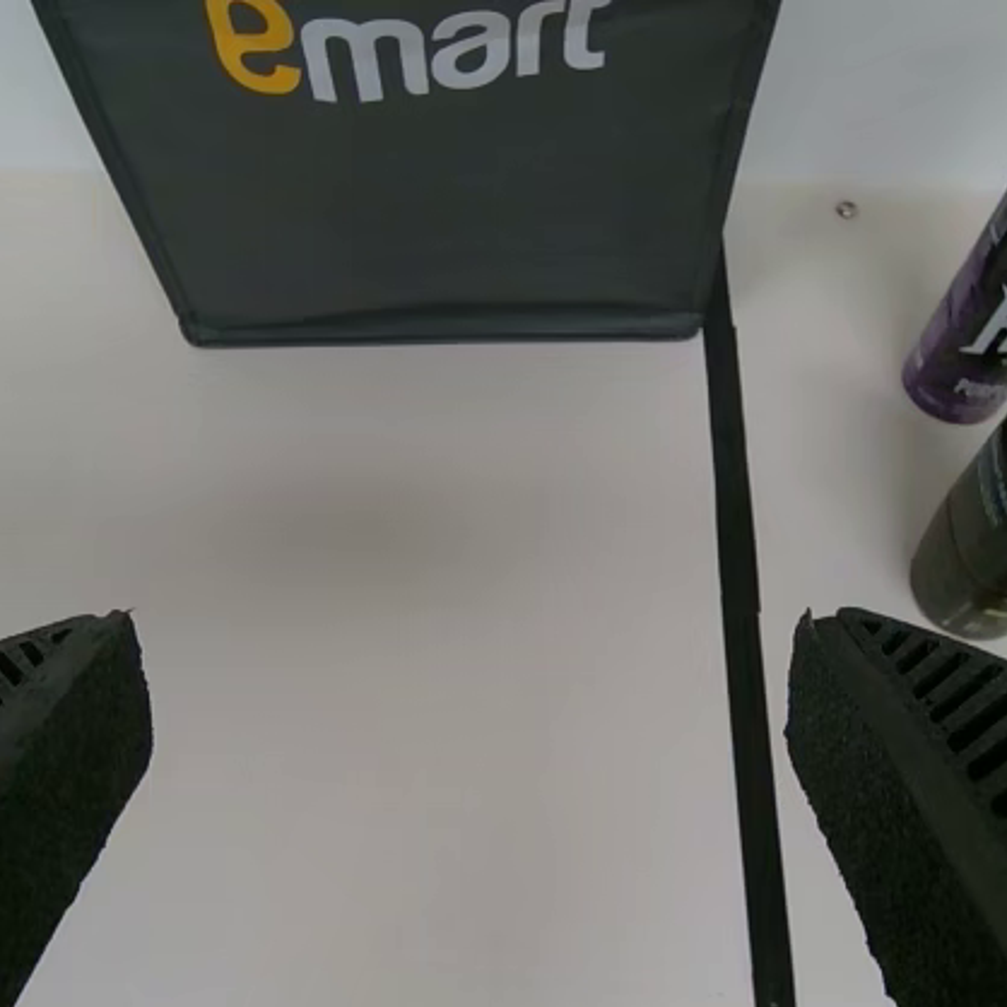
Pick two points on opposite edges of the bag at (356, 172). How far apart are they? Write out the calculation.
Real size: about 28.3 cm
Opposite edges: (109, 172), (733, 172)
Size in the image = 733 - 109 = 624 px
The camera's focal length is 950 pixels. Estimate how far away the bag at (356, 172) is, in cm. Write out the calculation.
Distance from the camera = focal length * real size / size in the image = 950 * 28.3 / 624 = 43.1 cm
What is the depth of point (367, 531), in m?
0.485
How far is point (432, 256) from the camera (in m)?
0.467
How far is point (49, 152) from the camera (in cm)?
57.6
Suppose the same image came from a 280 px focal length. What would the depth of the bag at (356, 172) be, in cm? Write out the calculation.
Distance from the camera = focal length * real size / size in the image = 280 * 28.3 / 624 = 12.7 cm
